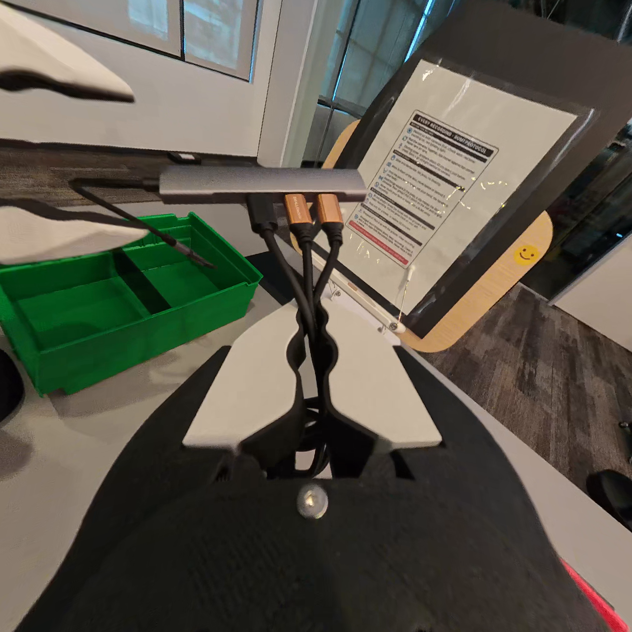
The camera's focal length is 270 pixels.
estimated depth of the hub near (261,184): 0.134 m.
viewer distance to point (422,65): 0.356 m.
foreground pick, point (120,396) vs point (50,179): Point (120,396).
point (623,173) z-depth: 3.194 m.
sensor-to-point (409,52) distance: 4.228 m.
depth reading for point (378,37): 3.640 m.
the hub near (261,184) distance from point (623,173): 5.099 m.
